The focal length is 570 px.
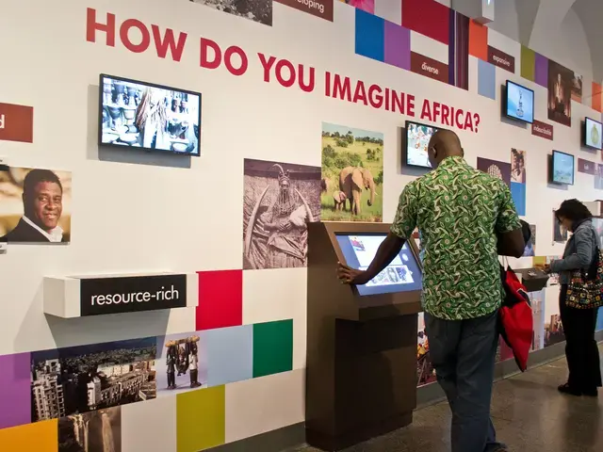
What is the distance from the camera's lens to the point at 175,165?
9.39 ft

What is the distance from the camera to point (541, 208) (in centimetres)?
589

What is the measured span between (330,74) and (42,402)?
8.00 feet

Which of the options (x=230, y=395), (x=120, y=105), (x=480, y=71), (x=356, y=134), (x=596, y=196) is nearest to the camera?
(x=120, y=105)

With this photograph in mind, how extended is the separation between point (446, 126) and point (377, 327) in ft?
6.21

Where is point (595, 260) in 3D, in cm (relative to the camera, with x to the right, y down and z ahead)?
(234, 27, 456)

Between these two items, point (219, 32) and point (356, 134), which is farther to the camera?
point (356, 134)

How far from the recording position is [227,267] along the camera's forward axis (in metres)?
3.09

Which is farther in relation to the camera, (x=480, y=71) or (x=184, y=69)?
(x=480, y=71)

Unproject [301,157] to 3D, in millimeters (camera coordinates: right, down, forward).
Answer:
(-3, -412, 3449)

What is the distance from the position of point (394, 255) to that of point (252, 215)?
0.85 m

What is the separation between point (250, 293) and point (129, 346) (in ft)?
2.45

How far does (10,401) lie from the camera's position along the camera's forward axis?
2352mm

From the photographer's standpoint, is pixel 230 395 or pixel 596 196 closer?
pixel 230 395

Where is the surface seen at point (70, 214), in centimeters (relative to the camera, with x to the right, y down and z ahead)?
(-101, -5, 251)

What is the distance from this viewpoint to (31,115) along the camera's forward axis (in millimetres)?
2402

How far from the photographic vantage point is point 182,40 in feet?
9.48

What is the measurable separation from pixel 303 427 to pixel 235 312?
35.6 inches

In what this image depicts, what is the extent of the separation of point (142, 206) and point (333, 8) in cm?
183

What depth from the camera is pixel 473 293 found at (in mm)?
2555

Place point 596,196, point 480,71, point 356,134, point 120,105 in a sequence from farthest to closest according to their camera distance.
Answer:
point 596,196 → point 480,71 → point 356,134 → point 120,105

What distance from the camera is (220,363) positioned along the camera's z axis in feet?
10.1

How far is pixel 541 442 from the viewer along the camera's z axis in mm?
3588
